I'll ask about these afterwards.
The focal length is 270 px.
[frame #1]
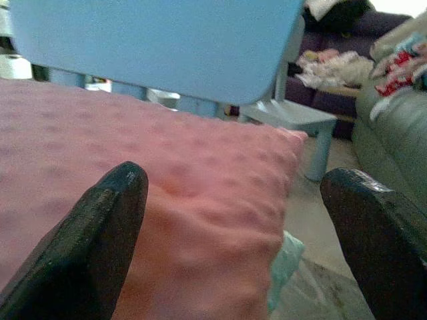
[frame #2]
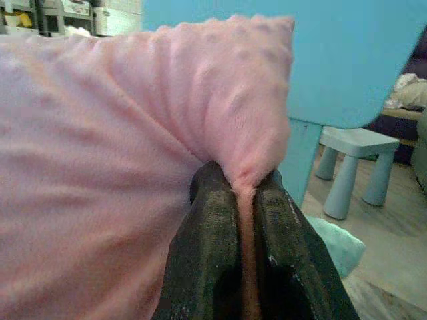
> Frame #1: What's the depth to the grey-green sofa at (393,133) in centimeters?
86.2
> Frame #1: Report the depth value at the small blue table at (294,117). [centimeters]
102.0
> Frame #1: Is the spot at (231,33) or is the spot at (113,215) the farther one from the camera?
spot at (231,33)
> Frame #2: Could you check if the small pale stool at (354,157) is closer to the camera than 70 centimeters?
No.
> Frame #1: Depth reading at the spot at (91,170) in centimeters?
13.3
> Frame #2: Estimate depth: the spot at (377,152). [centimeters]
100.6
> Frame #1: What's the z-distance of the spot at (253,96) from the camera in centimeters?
28.7
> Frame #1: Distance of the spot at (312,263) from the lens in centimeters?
76.3
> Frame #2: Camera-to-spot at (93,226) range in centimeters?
8.5
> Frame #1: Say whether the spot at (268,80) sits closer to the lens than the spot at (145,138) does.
No.
